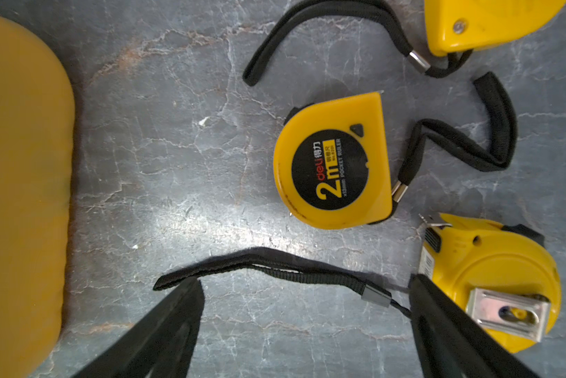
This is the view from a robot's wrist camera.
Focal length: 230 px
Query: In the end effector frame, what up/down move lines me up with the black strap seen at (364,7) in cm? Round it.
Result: up: 10
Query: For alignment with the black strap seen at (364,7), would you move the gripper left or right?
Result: right
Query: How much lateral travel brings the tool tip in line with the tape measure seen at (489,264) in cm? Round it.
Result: right: 9
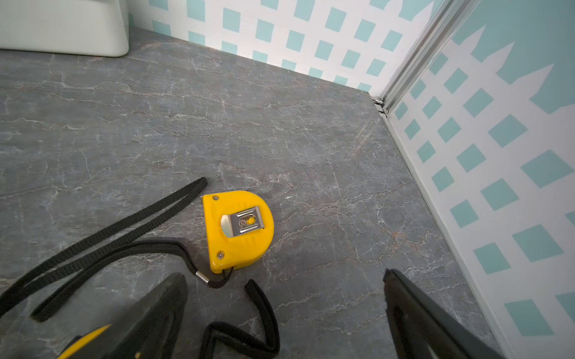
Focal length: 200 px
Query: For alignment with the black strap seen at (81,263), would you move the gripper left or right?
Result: left
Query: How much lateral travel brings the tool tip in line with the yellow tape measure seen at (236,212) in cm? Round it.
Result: left: 4
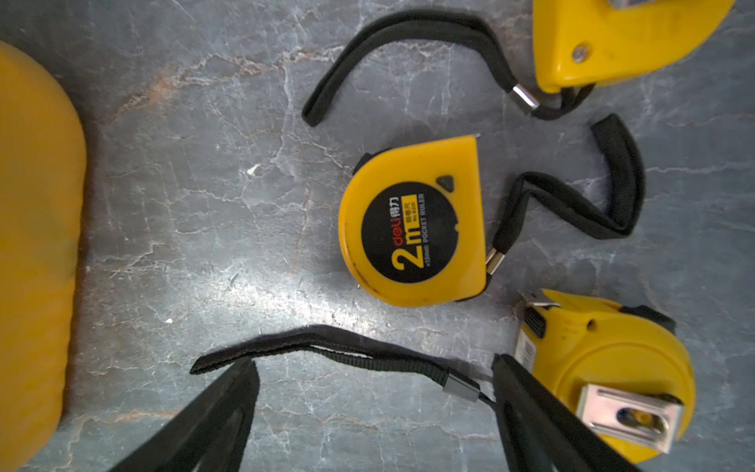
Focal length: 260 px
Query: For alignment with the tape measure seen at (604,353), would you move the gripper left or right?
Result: right
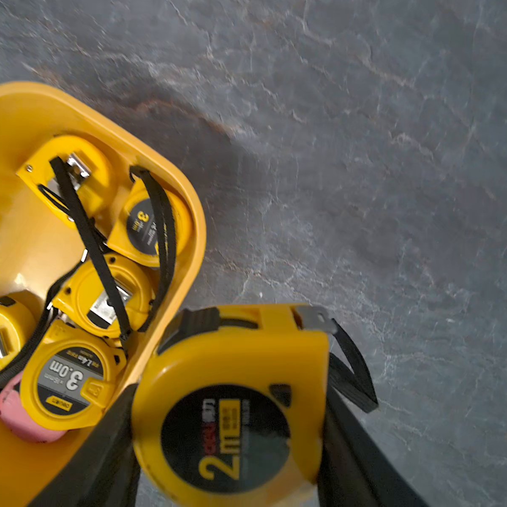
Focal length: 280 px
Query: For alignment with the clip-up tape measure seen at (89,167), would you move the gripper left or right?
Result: left
